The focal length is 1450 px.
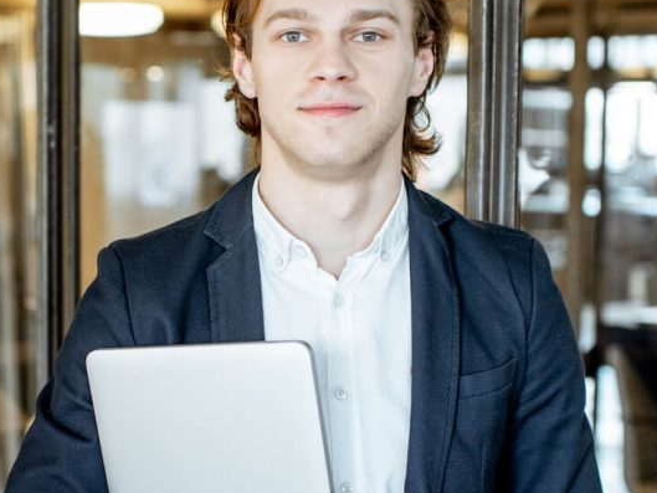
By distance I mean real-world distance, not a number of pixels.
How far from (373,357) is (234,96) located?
0.36m

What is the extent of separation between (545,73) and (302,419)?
853mm

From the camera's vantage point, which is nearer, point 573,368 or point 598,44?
point 573,368

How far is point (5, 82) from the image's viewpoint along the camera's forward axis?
4.80 metres

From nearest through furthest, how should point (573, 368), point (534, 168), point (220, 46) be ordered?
1. point (573, 368)
2. point (534, 168)
3. point (220, 46)

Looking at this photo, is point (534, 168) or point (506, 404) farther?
point (534, 168)

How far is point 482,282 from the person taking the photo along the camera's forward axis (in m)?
1.58

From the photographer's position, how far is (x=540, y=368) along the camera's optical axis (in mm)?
1564

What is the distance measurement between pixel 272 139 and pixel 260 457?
0.37 meters

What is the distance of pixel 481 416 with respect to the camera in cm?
152

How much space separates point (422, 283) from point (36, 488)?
0.46 metres

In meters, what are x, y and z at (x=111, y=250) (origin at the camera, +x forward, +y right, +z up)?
(1.57, -0.24, 0.00)

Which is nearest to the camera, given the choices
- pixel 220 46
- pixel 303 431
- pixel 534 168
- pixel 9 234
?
pixel 303 431

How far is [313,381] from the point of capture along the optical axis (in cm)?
133

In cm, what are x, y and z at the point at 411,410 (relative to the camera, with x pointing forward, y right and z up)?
(150, 9, -17)

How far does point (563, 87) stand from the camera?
7.05 ft

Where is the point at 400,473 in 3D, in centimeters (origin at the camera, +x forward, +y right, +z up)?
(151, 8, -24)

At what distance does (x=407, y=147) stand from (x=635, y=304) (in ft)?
10.2

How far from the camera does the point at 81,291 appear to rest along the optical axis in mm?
2362

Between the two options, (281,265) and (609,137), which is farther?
(609,137)

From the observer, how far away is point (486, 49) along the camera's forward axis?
1888 mm

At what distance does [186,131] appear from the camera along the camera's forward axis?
12.9ft

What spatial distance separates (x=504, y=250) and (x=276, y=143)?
28 cm
